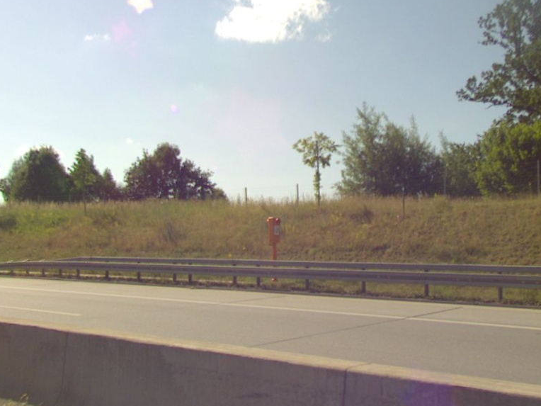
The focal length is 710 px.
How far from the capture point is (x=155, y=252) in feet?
103

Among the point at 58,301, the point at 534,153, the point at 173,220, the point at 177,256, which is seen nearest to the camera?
the point at 58,301

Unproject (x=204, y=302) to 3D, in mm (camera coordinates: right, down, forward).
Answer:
(-1709, 2497, 18028)

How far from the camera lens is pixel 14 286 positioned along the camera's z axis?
1012 inches

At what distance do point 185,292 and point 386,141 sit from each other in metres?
37.4

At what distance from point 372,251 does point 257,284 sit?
4355 millimetres

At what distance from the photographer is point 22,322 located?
46.1ft

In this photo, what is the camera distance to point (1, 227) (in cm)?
4556

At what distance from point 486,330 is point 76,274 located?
23.0 m

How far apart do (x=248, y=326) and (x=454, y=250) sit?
10648 millimetres

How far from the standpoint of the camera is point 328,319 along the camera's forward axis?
45.7 feet

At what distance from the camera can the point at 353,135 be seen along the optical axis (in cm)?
5900

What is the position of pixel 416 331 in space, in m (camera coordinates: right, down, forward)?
(2.47, 2.13, 12.00)

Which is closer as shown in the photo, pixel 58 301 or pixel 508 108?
pixel 58 301

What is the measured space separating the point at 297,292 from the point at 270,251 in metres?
6.03

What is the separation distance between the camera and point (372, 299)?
19.3m

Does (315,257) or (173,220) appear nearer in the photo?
(315,257)

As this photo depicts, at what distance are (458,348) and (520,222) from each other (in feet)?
43.3

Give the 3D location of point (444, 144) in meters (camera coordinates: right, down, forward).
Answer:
(14.64, -4.80, 60.10)

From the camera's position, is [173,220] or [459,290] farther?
[173,220]

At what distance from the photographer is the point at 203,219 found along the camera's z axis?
110 ft

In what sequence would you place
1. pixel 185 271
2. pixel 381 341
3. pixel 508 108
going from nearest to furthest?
pixel 381 341
pixel 185 271
pixel 508 108

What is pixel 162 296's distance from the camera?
66.0 ft
